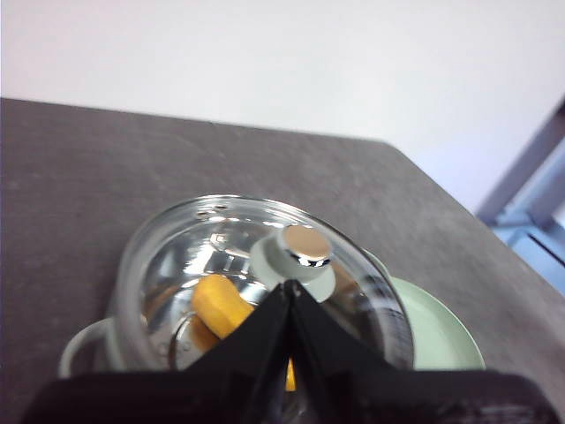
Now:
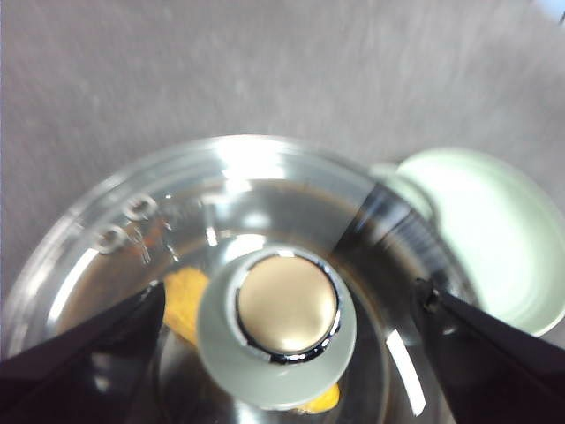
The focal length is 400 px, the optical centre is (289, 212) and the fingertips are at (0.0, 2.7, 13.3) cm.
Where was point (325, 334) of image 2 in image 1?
[321, 258]
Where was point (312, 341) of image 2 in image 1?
[315, 259]
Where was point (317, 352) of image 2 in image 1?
[316, 264]
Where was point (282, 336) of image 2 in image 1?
[301, 252]
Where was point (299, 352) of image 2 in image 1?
[307, 260]
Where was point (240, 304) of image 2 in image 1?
[284, 234]
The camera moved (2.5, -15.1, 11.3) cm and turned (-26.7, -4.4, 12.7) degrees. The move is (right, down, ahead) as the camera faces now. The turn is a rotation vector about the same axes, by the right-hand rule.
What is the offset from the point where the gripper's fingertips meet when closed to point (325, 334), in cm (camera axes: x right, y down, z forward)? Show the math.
Match in image 1: (321, 258)
Lens distortion: small
Corrected for the turn = (321, 258) rotated by (26.7, 4.4, -12.7) degrees = (344, 54)
Disparity in y = 54 - 334 = -280 px
Pixels from centre = 54 - 212 = -158 px
Depth = (focal length * move down - pixels from centre * move ahead) / disparity = (400 * (-15.1) - (-158) * 11.3) / (-280) = (-6040 - (-1785.4)) / (-280) = -4254.6 / (-280) = 15.2 cm
Right of the camera = (x - centre x) * depth / focal length = (325 - 289) * 15.2 / 400 = 1.4 cm
Down from the camera = (y - centre y) * depth / focal length = (334 - 212) * 15.2 / 400 = 4.6 cm
Offset = (right, down, depth) - fingertips = (1.4, 4.6, 15.2) - (0.0, 2.7, 13.3) = (1.4, 1.9, 1.9) cm
Between the fingers? no
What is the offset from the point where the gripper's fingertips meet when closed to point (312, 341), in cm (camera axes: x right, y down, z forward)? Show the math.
Match in image 1: (315, 259)
Lens distortion: small
Corrected for the turn = (315, 259) rotated by (26.7, 4.4, -12.7) degrees = (337, 56)
Disparity in y = 56 - 341 = -285 px
Pixels from centre = 56 - 212 = -156 px
Depth = (focal length * move down - pixels from centre * move ahead) / disparity = (400 * (-15.1) - (-156) * 11.3) / (-285) = (-6040 - (-1762.8)) / (-285) = -4277.2 / (-285) = 15.0 cm
Right of the camera = (x - centre x) * depth / focal length = (312 - 289) * 15.0 / 400 = 0.9 cm
Down from the camera = (y - centre y) * depth / focal length = (341 - 212) * 15.0 / 400 = 4.8 cm
Offset = (right, down, depth) - fingertips = (0.9, 4.8, 15.0) - (0.0, 2.7, 13.3) = (0.9, 2.1, 1.7) cm
Between the fingers? no
